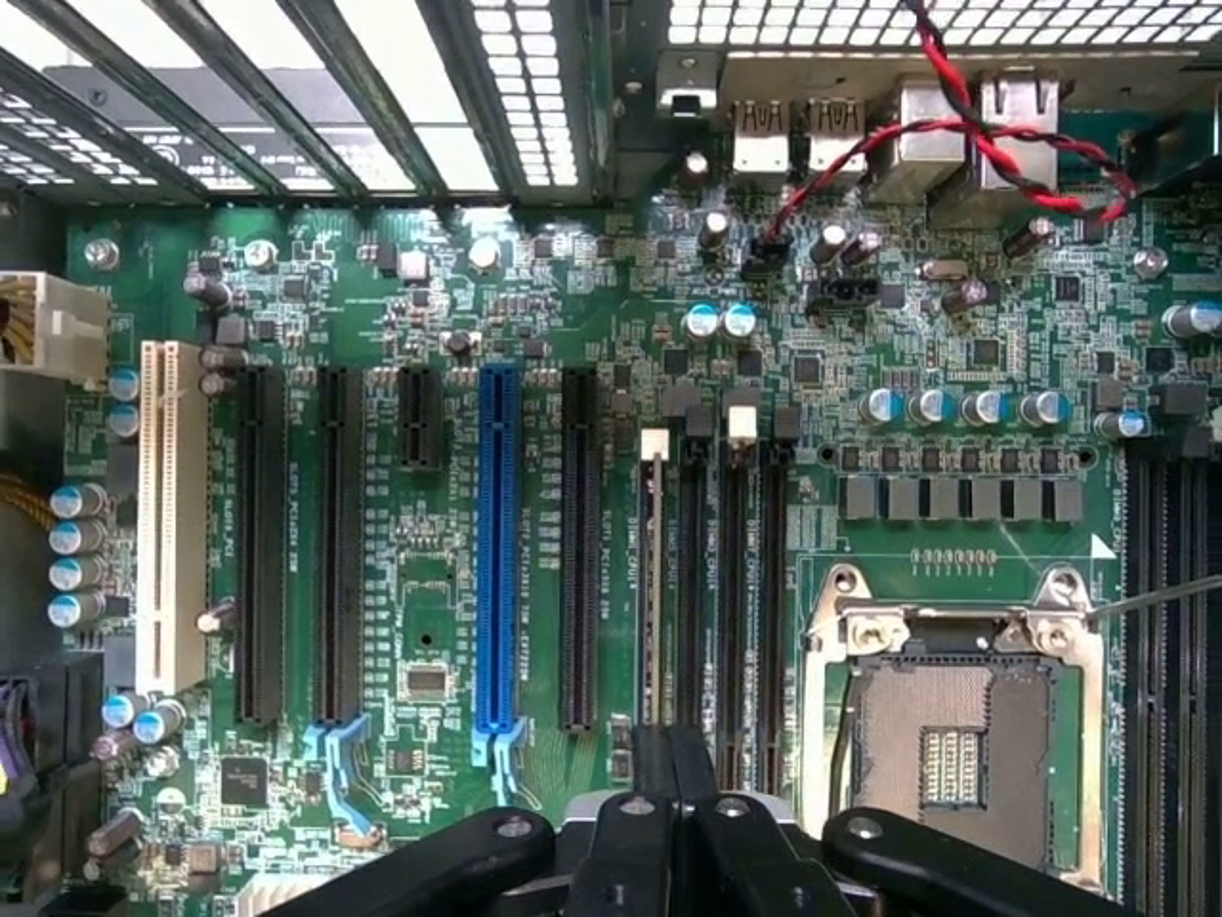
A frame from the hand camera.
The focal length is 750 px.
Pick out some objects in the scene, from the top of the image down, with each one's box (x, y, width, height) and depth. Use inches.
- cylindrical capacitor: [697, 210, 32, 42], 7.2 in
- cylindrical capacitor: [1002, 216, 54, 44], 7.1 in
- cylindrical capacitor: [810, 224, 38, 42], 7.1 in
- cylindrical capacitor: [183, 273, 48, 36], 7.4 in
- cylindrical capacitor: [941, 279, 48, 36], 7.1 in
- cylindrical capacitor: [1163, 302, 59, 36], 7.2 in
- cylindrical capacitor: [682, 302, 38, 40], 7.3 in
- white PCI slot: [136, 342, 72, 351], 7.1 in
- black PCIe slot: [313, 367, 52, 357], 7.3 in
- black RAM slot: [233, 367, 55, 359], 7.3 in
- black RAM slot: [559, 369, 42, 363], 7.3 in
- cylindrical capacitor: [859, 388, 44, 38], 7.3 in
- cylindrical capacitor: [960, 390, 46, 36], 7.2 in
- cylindrical capacitor: [1018, 392, 51, 36], 7.2 in
- cylindrical capacitor: [1092, 411, 59, 30], 7.2 in
- cylindrical capacitor: [50, 483, 57, 37], 7.4 in
- cylindrical capacitor: [48, 518, 59, 38], 7.3 in
- cylindrical capacitor: [48, 554, 59, 38], 7.3 in
- cylindrical capacitor: [132, 699, 53, 46], 7.3 in
- cylindrical capacitor: [86, 806, 57, 52], 7.5 in

